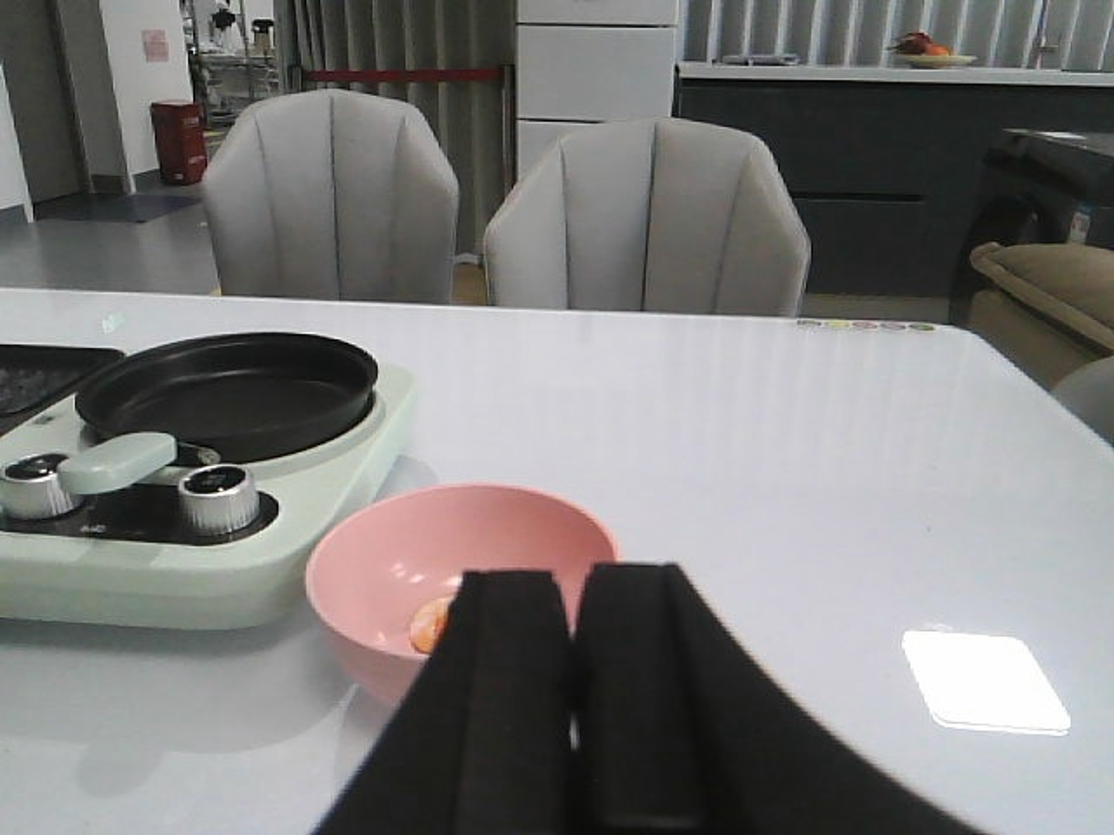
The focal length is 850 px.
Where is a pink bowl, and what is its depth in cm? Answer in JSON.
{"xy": [401, 555], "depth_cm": 40.8}
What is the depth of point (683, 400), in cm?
69.1
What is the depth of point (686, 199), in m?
1.313
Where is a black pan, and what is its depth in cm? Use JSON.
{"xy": [237, 395], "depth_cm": 53.8}
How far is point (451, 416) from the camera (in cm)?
65.3
